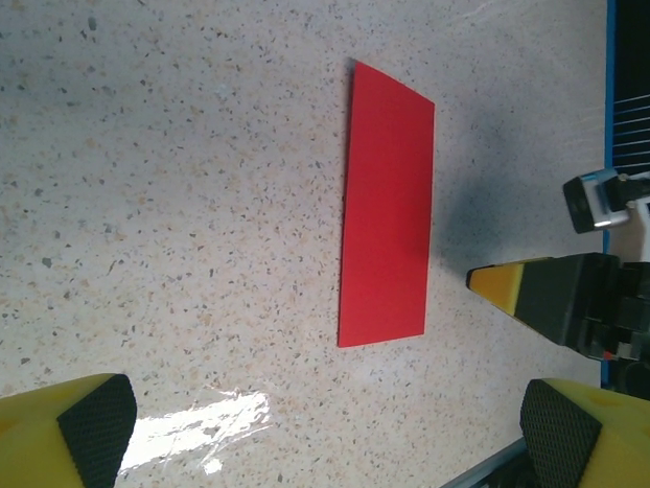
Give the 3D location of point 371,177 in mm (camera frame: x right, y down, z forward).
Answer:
(33, -48, 291)

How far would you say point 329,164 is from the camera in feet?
0.87

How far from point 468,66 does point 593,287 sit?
0.23m

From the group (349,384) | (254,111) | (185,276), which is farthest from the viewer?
(349,384)

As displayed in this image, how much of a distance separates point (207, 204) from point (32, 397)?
0.15 meters

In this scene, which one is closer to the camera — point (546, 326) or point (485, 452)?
point (546, 326)

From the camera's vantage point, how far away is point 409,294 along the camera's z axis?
319 mm

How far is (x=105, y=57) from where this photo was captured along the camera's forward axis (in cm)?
18.0

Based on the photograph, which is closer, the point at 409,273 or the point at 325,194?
the point at 325,194

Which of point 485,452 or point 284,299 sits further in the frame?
point 485,452

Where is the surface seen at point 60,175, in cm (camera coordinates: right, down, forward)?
(-11.1, -2.9, 16.9)

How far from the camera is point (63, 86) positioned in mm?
170

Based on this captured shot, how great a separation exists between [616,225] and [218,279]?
0.26m

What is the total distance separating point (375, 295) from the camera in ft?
0.96

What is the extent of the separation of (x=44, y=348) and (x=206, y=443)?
0.307 feet

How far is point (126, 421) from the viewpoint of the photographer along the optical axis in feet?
0.29

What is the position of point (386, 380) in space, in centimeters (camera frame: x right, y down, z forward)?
(4.6, 10.2, 30.3)

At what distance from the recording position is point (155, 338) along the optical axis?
19.4cm

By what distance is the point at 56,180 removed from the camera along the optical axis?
0.17m

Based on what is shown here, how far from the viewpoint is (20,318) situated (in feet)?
0.53

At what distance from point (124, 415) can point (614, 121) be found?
0.85 meters

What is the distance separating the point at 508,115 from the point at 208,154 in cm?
34.5

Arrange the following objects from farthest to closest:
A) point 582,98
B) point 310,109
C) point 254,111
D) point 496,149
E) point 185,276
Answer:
1. point 582,98
2. point 496,149
3. point 310,109
4. point 254,111
5. point 185,276
